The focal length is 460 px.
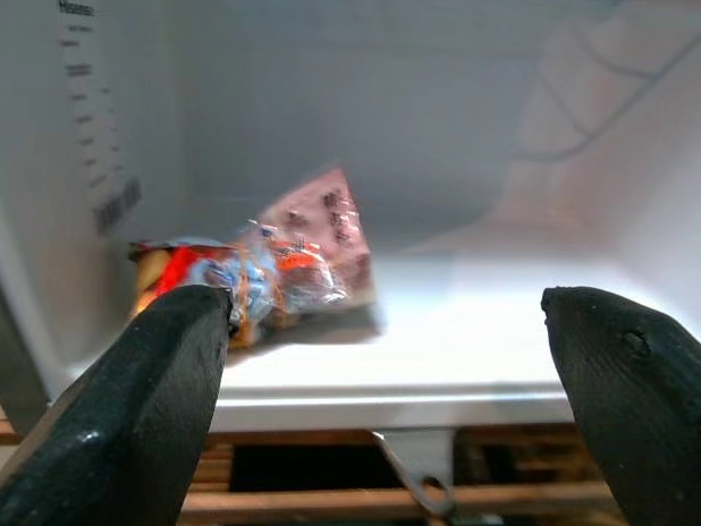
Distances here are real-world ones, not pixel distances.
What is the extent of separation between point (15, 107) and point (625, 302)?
0.193 meters

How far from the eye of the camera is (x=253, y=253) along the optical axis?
23.3 cm

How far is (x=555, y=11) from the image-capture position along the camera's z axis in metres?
0.310

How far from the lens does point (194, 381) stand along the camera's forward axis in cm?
7.8

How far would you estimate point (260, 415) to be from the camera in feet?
0.761

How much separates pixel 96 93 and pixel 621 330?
0.229 meters

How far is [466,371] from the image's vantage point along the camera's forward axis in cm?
25.3

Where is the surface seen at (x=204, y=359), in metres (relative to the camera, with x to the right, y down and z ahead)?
(-0.027, 0.018, 0.084)

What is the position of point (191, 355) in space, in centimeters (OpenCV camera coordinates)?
(-2.6, 1.5, 7.6)

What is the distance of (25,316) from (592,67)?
38.0 centimetres

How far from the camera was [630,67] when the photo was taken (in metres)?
0.322

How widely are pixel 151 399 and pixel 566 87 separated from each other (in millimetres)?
376

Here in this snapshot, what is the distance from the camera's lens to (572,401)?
0.091 metres

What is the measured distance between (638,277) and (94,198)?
357 mm

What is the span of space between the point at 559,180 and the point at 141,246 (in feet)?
1.109

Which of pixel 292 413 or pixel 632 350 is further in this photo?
pixel 292 413

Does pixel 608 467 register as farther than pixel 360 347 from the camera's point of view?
No

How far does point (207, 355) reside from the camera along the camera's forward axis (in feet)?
0.277

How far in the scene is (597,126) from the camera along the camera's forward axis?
36.9 centimetres

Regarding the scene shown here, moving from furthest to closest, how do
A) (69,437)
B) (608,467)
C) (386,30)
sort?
(386,30)
(608,467)
(69,437)

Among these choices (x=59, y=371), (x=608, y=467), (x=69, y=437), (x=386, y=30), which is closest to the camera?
(x=69, y=437)

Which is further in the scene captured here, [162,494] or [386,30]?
[386,30]

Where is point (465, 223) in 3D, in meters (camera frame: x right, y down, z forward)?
(0.099, -0.034, 0.395)
